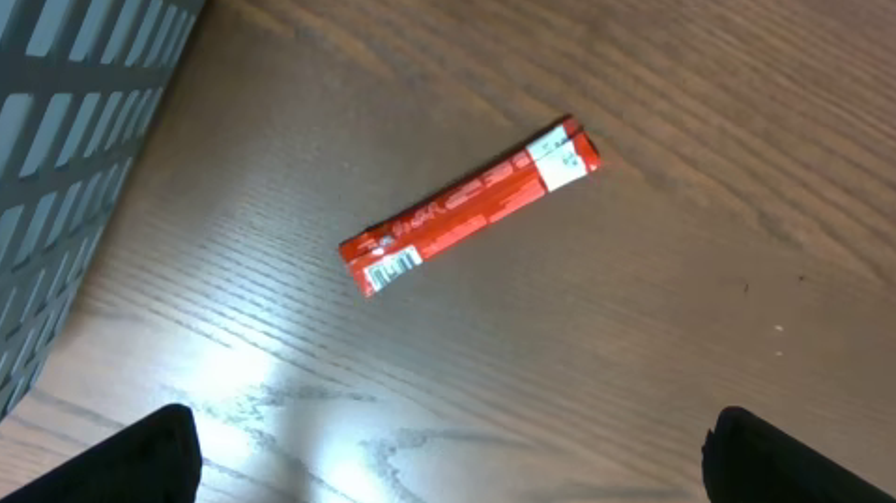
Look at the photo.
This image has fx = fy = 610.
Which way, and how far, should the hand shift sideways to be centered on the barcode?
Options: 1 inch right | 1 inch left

1 inch left

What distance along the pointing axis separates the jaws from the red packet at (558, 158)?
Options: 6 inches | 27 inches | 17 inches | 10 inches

10 inches

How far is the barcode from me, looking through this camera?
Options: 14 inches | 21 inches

14 inches

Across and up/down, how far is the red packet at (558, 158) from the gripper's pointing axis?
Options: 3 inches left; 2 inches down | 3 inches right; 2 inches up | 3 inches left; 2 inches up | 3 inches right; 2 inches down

3 inches right; 2 inches down

